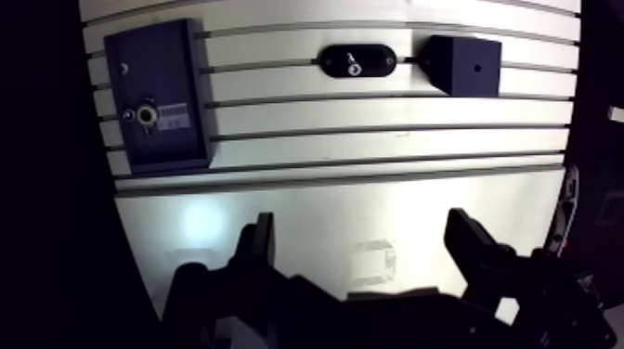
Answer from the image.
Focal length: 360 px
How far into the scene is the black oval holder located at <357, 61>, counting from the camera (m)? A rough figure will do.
0.44 m
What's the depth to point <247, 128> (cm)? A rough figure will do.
50 cm
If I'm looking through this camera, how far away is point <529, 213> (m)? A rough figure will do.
0.57 m
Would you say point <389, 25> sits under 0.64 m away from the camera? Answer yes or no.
yes
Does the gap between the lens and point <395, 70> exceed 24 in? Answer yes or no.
no
